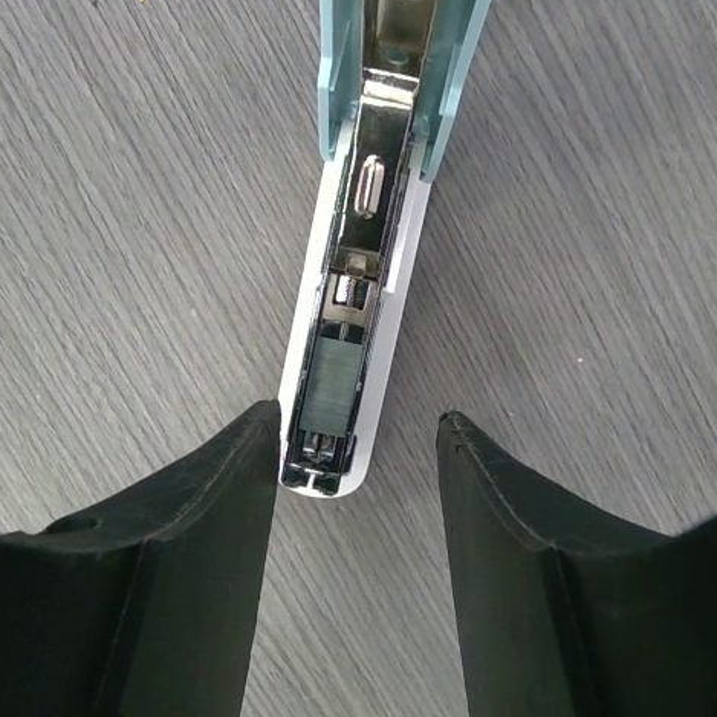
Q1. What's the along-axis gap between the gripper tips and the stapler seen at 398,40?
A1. Approximately 40 mm.

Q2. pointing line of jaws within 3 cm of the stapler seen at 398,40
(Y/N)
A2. N

